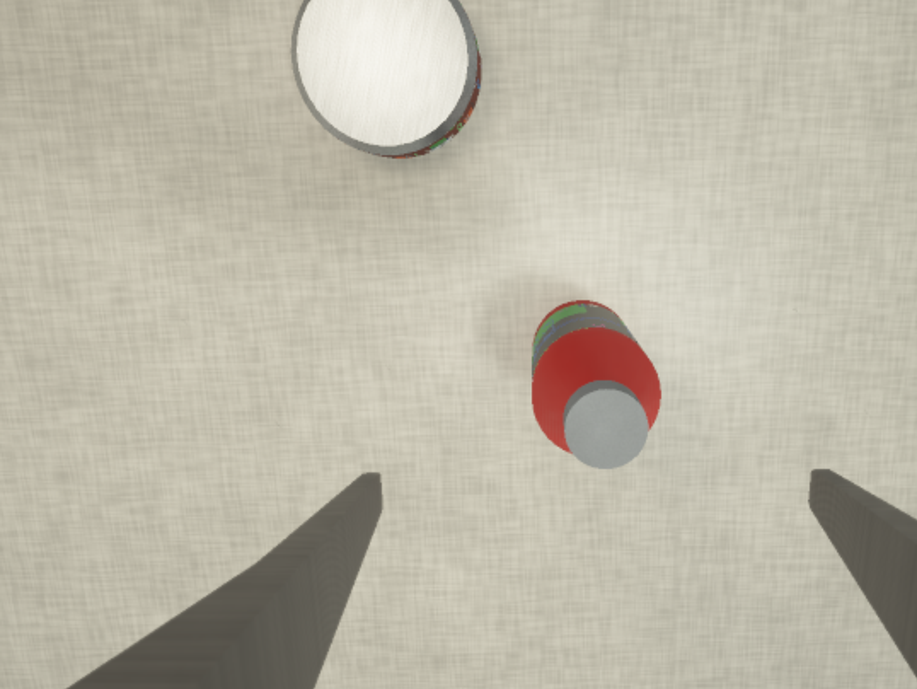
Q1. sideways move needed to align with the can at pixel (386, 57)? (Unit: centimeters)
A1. 8.3 centimeters left, roughly.

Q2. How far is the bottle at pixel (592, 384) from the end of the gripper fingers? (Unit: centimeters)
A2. Something like 11.1 centimeters.

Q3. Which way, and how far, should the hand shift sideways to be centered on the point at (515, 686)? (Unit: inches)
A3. That's 1.1 inches left.

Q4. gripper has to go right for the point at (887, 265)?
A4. Yes

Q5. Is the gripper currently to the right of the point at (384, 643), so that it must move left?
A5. Yes

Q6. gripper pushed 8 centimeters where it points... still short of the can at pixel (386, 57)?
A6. Yes

